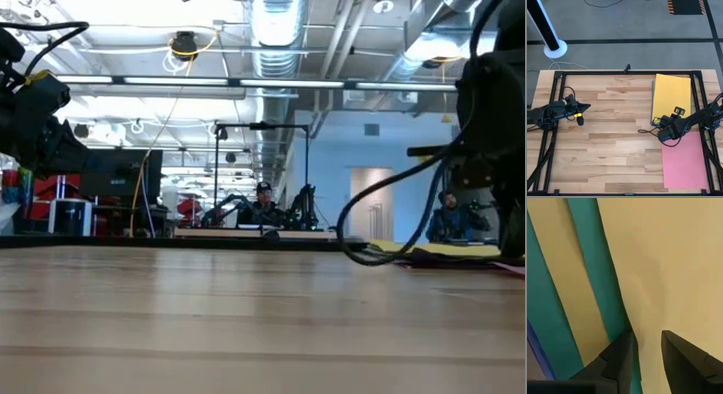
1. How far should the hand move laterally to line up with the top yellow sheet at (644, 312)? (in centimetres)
left 0.3
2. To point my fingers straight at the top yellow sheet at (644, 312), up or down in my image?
up
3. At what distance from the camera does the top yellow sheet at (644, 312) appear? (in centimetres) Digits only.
11.7
